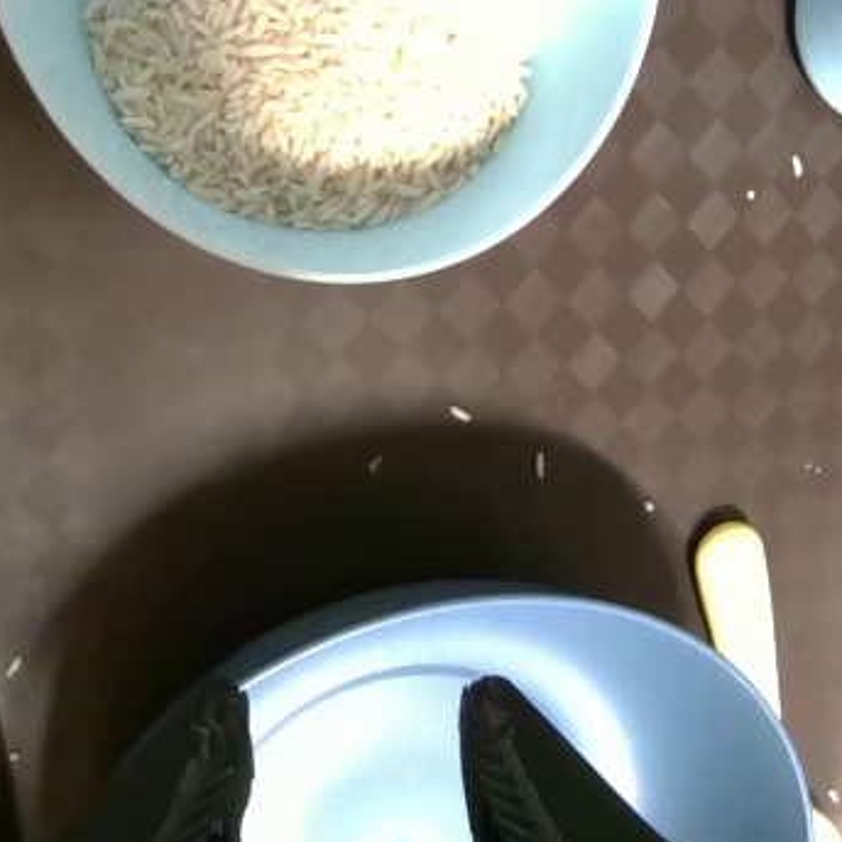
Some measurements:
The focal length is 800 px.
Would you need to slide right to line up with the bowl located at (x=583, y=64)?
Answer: yes
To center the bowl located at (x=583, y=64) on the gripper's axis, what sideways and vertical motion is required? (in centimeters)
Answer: 4.8 centimeters to the right; 6.9 centimeters up
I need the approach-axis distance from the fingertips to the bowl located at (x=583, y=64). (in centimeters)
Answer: around 10.8 centimeters
